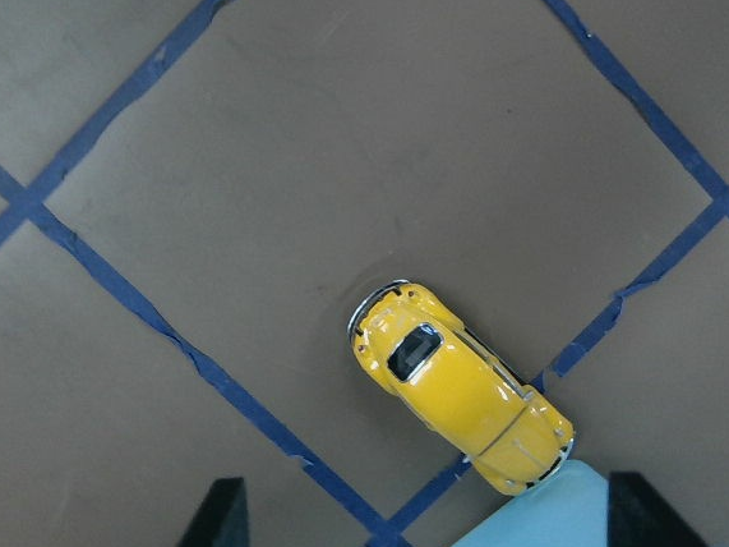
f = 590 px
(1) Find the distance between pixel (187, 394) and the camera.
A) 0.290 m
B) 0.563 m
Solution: A) 0.290 m
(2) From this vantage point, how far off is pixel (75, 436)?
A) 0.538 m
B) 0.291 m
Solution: B) 0.291 m
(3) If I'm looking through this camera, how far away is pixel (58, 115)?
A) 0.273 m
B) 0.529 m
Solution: A) 0.273 m
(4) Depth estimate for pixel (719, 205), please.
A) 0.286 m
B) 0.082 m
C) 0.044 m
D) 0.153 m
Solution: A) 0.286 m
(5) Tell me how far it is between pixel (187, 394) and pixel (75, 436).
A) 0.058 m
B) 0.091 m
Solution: A) 0.058 m
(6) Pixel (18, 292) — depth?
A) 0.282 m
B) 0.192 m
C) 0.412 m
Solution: A) 0.282 m
